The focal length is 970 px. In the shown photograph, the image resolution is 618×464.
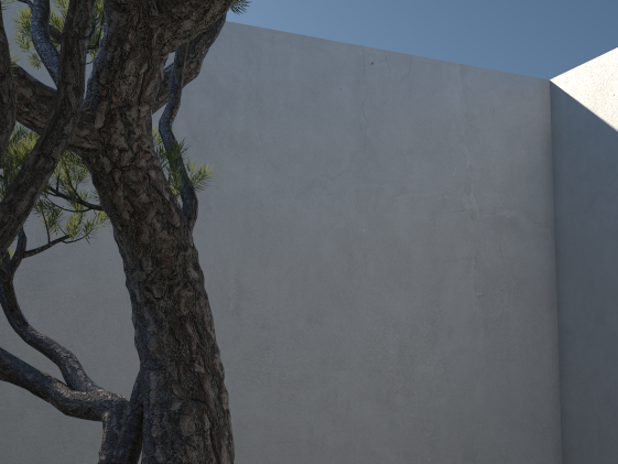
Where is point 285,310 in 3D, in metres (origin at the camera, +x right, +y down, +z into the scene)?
(-0.11, 0.38, 4.72)

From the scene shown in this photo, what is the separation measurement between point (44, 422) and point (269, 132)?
1730 mm

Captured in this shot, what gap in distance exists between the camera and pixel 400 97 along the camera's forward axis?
5.21 metres

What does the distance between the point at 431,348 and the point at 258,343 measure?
0.97m

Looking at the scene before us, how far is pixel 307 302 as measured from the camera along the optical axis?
4777 mm

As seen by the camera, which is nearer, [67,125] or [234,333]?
[67,125]

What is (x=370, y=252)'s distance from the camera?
16.3 ft

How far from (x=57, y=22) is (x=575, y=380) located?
3855 millimetres

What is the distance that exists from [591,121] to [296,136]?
1641 millimetres

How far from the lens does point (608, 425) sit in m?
4.97

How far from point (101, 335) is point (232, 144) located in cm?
111

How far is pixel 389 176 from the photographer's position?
510 cm

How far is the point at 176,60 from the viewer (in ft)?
6.04

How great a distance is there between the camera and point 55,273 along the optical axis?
14.1 ft

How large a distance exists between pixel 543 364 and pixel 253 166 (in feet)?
6.43

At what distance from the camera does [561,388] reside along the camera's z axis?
5341 mm

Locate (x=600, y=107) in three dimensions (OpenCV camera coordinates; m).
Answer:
(1.56, -0.67, 5.26)

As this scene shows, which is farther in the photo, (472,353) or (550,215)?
(550,215)

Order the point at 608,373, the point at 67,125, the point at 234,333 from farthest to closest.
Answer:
1. the point at 608,373
2. the point at 234,333
3. the point at 67,125

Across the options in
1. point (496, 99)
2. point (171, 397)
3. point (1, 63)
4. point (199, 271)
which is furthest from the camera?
point (496, 99)

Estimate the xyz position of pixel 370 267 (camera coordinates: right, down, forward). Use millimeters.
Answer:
(313, 178, 4964)

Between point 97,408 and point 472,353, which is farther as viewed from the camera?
point 472,353

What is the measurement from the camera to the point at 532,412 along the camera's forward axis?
525 centimetres
